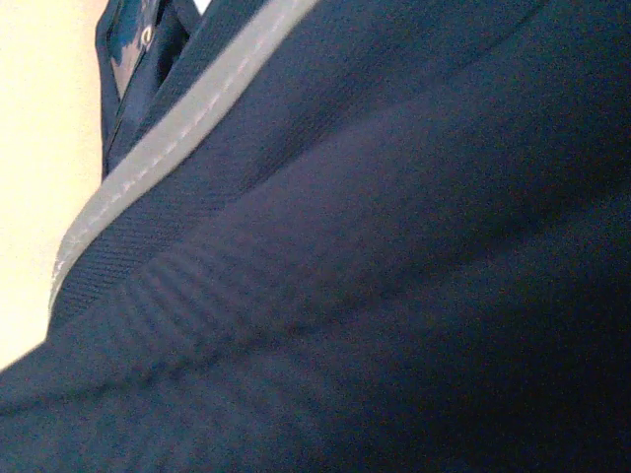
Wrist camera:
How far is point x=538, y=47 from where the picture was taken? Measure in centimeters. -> Around 7.5 centimeters
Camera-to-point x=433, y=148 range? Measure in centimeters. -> Around 7.7 centimeters
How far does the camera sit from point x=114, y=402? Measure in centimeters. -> Around 7.2 centimeters
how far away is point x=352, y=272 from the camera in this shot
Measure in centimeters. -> Around 7.2 centimeters
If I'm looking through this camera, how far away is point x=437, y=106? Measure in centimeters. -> Around 8.0 centimeters
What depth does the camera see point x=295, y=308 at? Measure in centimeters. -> Around 7.1 centimeters
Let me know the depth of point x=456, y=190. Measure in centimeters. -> Around 7.4 centimeters
